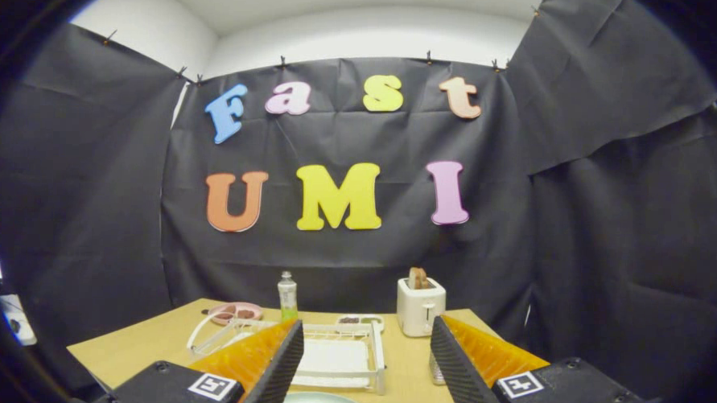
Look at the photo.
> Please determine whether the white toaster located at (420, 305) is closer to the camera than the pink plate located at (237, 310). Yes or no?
Yes
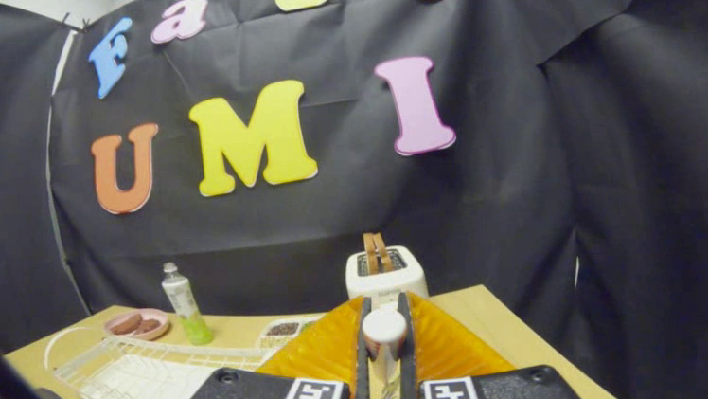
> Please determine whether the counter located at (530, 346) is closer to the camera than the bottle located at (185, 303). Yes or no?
Yes
